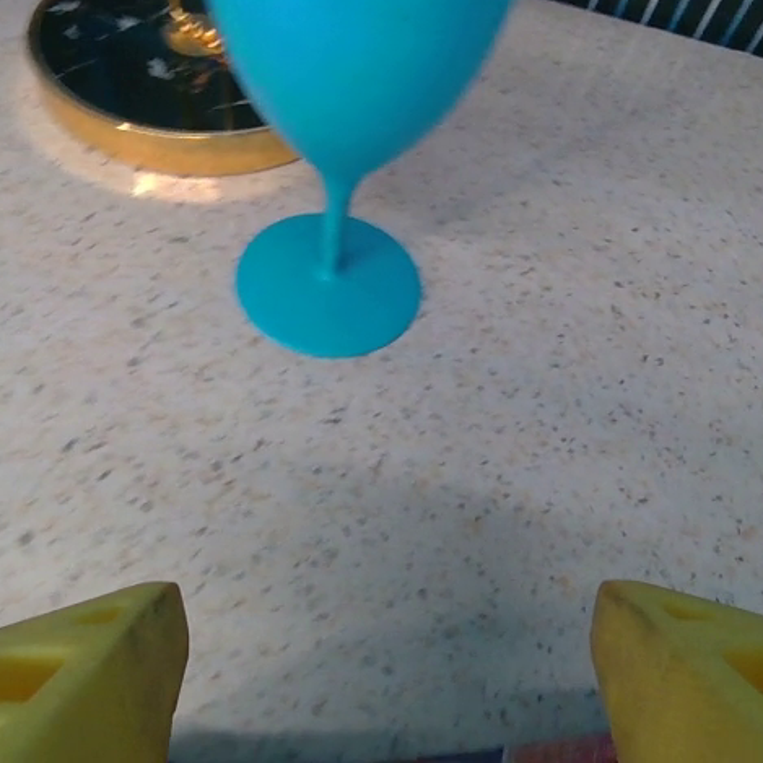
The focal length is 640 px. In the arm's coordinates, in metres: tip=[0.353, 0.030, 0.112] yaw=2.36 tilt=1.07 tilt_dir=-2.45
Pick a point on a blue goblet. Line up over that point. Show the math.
Blue goblet: pixel (331, 282)
Spot straight below the gripper: (331, 708)
Error right in the image ≈ -0.007 m
Error up in the image ≈ 0.150 m
Image right, in the arm's axes = (cos(yaw), sin(yaw)) = (cos(2.36), sin(2.36)) = (-0.710, 0.704)
Image up, in the arm's axes = (-sin(yaw), cos(yaw)) = (-0.704, -0.710)
Move = error right × image right + error up × image up = -0.007 × (-0.710, 0.704) + 0.150 × (-0.704, -0.710) = (-0.101, -0.111) m
Goal = tip + move = (0.353, 0.030) + (-0.101, -0.111) = (0.252, -0.081) m
Distance to move = √((-0.101)² + (-0.111)²) = 0.150 m
Lined up before moving (within 0.02 m)? 0.150 ≥ 0.02, so no
